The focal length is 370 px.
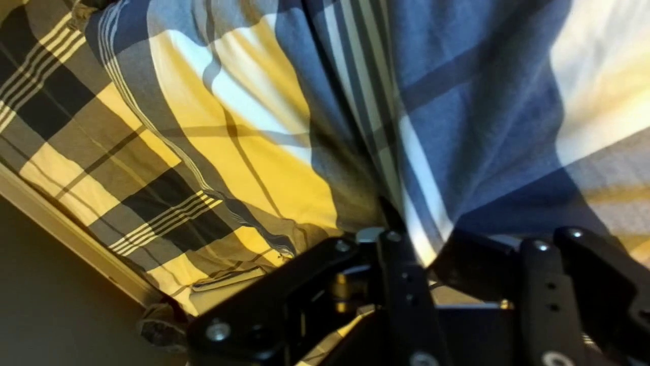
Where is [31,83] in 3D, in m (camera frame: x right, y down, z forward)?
(-0.464, -0.158, 0.586)

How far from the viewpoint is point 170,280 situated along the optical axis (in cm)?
82.8

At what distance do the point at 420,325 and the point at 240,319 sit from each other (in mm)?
41

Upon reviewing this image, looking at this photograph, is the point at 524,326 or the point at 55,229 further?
the point at 55,229

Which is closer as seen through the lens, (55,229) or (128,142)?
(128,142)

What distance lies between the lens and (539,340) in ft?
0.240

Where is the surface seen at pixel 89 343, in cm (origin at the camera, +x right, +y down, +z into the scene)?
(-106.4, 71.4, 166.8)

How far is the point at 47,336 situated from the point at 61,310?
120 mm

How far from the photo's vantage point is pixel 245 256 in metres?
0.748

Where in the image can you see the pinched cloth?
(421,203)

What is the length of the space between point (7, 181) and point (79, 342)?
0.809 m

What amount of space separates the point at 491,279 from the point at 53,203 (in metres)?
2.209

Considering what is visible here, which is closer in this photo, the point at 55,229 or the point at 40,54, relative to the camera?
the point at 40,54

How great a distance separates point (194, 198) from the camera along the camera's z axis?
0.689 metres

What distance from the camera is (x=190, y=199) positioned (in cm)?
69.1

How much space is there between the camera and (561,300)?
8.4 cm

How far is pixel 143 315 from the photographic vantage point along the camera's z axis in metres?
1.778

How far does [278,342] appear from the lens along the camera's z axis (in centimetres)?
8.9
